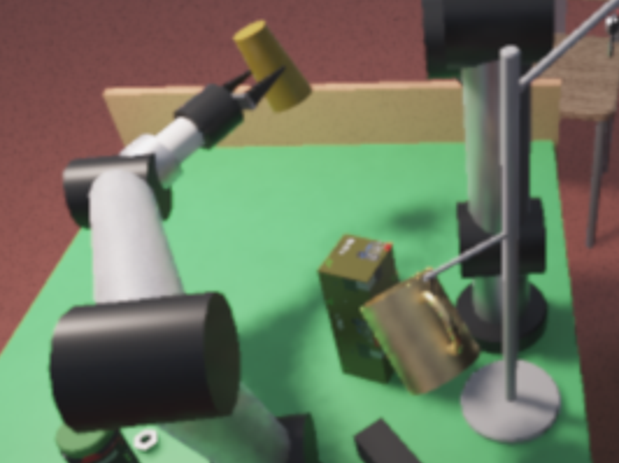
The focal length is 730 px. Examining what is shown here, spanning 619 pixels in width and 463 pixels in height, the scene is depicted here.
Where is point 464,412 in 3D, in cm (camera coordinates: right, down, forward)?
(20.1, 23.8, 92.7)

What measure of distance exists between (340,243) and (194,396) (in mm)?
462

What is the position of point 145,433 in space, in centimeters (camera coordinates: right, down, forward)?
(-20.3, 26.4, 101.1)

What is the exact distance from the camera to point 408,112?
140.0 centimetres

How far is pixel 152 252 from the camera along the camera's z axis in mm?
668

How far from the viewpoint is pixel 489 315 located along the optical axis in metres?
0.993

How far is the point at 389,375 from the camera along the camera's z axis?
1005 millimetres

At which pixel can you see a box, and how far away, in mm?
[387, 457], 863 mm

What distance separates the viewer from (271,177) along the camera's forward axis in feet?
4.700

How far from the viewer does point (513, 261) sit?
2.498 feet

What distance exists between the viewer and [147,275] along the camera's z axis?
612 mm

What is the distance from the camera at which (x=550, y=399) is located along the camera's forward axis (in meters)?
0.911
